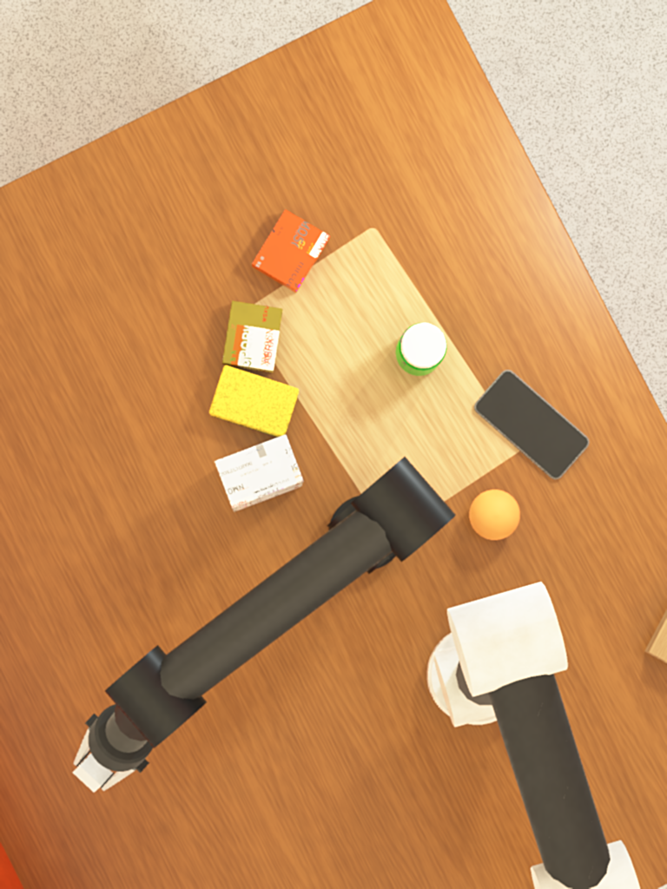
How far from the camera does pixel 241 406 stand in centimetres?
320.0

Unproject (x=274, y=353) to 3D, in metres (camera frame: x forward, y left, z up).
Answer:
(3.212, 0.078, 0.121)

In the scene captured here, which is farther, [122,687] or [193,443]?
[193,443]

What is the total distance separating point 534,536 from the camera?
3234 mm

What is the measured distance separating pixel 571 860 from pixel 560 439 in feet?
2.38

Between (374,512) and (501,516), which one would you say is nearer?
(374,512)

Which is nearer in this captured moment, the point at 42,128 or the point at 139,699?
the point at 139,699

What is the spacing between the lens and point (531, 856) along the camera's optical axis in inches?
126.33

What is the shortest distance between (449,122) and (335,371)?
37.0 cm

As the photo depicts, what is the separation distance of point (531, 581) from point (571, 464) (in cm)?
16.4

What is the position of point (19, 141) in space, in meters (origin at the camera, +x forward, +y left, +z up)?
(4.018, 0.522, 0.504)

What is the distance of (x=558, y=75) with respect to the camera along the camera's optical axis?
13.289ft

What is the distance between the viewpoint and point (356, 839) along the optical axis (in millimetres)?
3204

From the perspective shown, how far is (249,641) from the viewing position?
257.6 cm

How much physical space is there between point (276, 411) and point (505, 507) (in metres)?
0.33

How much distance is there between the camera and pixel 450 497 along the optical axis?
10.610 feet

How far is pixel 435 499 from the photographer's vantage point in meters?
2.53
